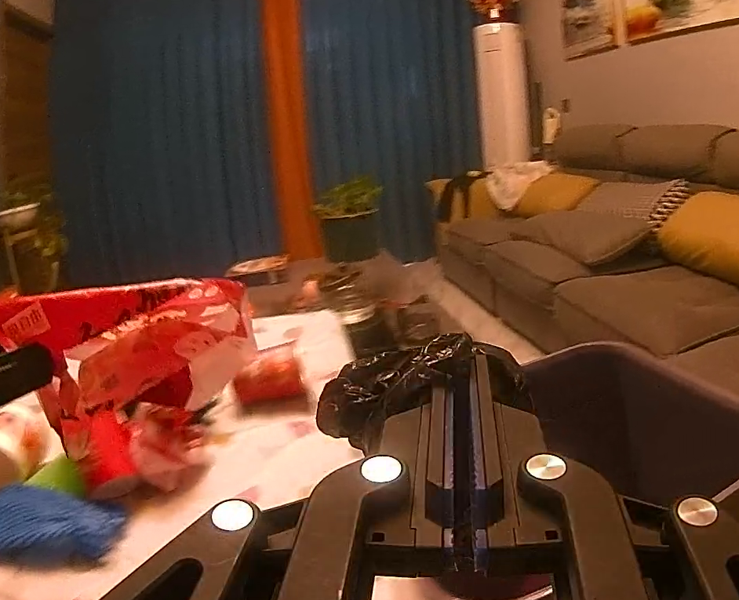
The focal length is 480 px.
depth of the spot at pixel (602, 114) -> 2.53 m
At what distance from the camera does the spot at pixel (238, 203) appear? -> 3.31 m
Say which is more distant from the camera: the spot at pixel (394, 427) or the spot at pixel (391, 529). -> the spot at pixel (394, 427)
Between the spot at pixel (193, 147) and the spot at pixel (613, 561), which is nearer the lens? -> the spot at pixel (613, 561)
